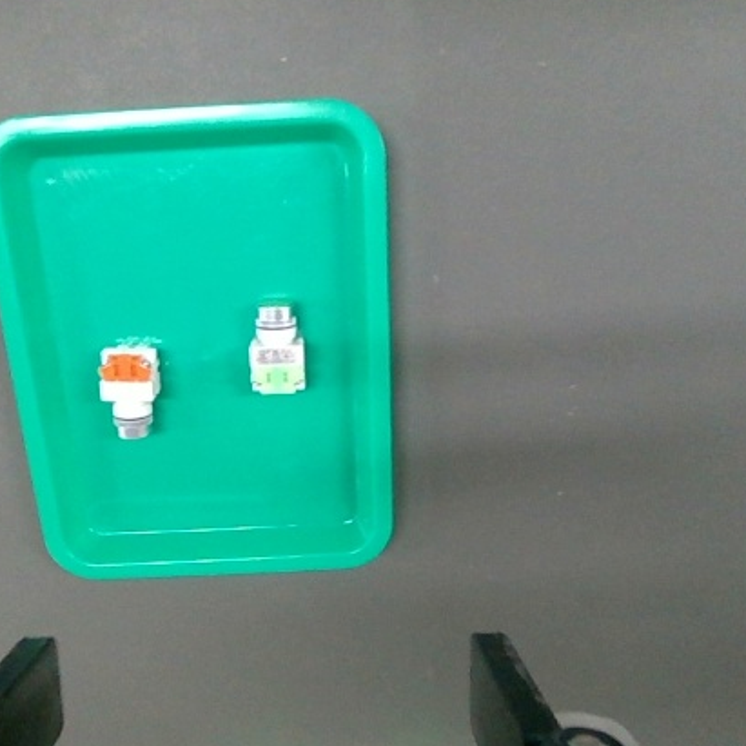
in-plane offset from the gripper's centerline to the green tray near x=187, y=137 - 3in to the left, 9in up
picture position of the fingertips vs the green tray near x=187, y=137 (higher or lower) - lower
